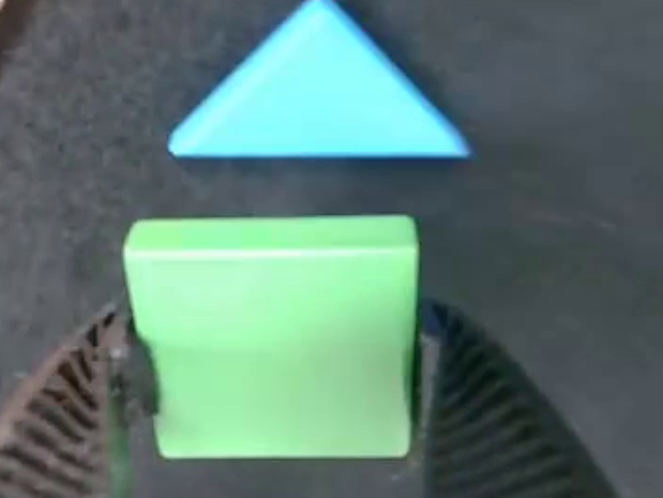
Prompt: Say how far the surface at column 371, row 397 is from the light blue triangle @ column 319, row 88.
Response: 5.1cm

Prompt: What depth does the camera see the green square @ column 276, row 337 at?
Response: 12.2cm

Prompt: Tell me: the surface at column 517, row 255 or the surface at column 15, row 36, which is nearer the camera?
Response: the surface at column 15, row 36

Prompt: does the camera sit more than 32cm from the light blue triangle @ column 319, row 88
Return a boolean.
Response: false

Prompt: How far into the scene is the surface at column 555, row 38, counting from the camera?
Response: 14.5cm

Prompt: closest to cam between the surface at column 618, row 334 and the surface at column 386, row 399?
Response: the surface at column 386, row 399

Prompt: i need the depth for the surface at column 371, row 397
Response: 12.8cm

